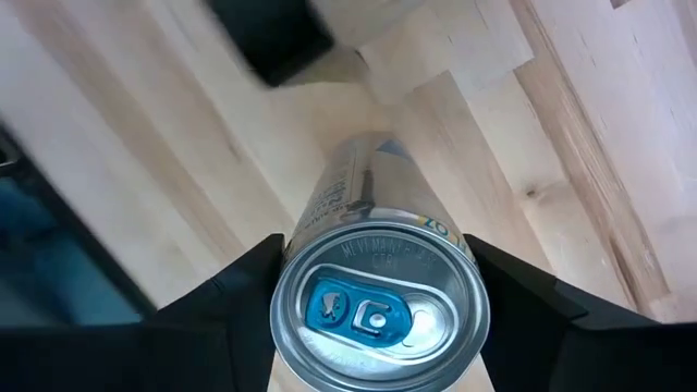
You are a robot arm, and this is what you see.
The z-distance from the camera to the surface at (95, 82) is 9.1 in.
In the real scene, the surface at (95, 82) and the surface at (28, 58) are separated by 1.8 in, point to point.
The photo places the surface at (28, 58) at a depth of 9.1 in.
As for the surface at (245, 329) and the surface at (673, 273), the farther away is the surface at (673, 273).
